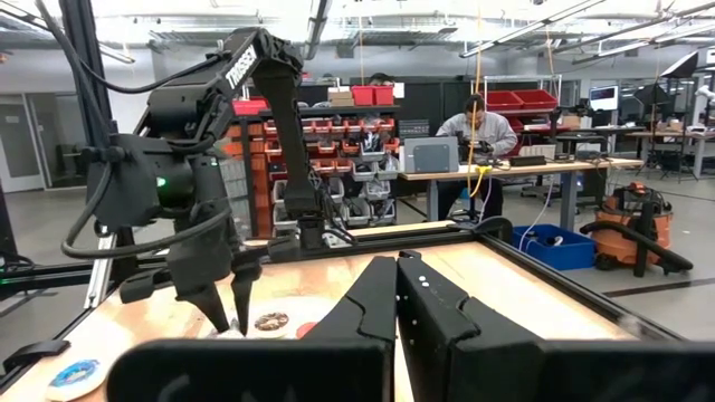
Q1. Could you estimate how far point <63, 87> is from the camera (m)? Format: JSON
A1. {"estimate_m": 4.536}

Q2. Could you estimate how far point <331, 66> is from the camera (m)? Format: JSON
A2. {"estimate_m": 4.767}

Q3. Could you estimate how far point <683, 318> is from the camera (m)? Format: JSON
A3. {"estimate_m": 1.795}

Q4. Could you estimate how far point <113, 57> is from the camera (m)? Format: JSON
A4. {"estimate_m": 4.459}

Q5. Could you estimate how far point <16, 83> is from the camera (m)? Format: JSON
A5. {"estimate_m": 4.381}

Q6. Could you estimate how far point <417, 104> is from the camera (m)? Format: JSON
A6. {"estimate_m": 4.097}

